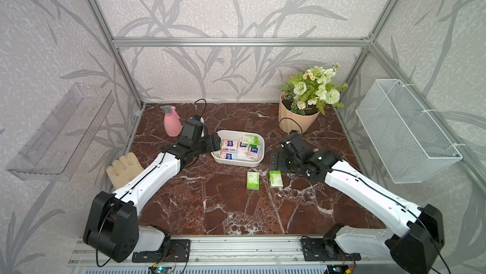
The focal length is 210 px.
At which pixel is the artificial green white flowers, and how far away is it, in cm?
(306, 89), 89.7 cm
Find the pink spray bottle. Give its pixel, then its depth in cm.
(173, 127), 104.7 cm
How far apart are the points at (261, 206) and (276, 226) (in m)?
0.09
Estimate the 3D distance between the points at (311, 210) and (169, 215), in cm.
57.8
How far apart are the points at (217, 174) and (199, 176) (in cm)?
8.3
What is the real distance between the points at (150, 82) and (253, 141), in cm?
66.1
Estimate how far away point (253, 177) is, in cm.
90.5
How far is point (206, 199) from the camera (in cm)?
86.8
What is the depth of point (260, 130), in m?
1.10
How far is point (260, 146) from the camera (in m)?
1.01
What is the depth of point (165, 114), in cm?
98.8
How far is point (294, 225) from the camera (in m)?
0.81
